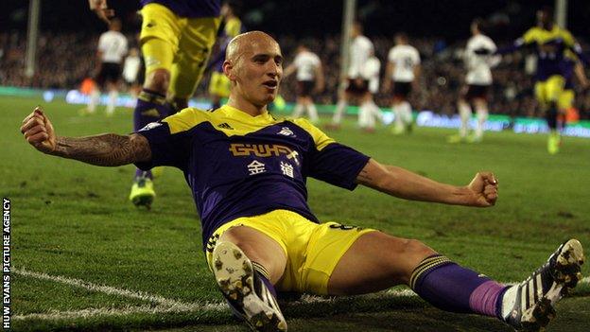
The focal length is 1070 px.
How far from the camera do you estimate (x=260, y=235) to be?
4.26m

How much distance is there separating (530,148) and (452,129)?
24.8ft

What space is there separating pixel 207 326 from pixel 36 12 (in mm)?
36665

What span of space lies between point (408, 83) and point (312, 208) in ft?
49.6

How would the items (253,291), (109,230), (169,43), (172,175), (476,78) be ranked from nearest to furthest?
(253,291) → (109,230) → (169,43) → (172,175) → (476,78)

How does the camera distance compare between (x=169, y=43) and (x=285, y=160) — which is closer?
(x=285, y=160)

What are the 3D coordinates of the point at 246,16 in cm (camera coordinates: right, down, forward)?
(-222, -681, 4872)

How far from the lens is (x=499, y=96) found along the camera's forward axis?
107 ft

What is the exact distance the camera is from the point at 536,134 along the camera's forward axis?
1008 inches

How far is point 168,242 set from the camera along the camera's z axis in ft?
20.6

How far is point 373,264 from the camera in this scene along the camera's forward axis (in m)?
4.23

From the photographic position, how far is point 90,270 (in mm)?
5164

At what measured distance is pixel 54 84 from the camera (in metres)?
42.3

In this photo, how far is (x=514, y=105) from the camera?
31.3 m

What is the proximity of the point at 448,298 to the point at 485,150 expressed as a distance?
43.9 feet

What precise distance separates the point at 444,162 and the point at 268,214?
9.85 metres

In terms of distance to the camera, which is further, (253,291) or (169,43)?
(169,43)

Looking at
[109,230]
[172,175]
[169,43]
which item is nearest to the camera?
[109,230]

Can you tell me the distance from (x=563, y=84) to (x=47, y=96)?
71.4ft

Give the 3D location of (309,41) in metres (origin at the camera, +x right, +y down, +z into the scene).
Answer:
(0.57, -4.89, 41.84)

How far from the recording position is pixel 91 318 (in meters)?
4.09

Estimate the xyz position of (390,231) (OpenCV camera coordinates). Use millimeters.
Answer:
(655, 450, 7367)

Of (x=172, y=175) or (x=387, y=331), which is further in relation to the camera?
(x=172, y=175)
